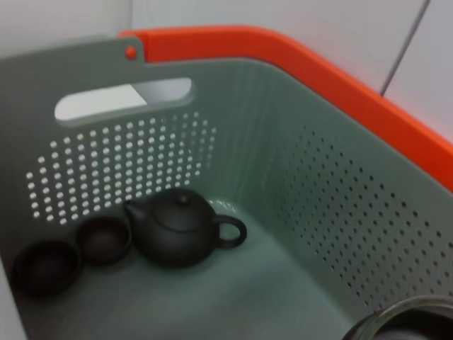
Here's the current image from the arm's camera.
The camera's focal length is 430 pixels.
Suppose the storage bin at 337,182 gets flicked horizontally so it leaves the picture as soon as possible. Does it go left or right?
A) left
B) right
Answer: B)
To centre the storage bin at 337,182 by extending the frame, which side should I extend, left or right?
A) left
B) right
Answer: B)
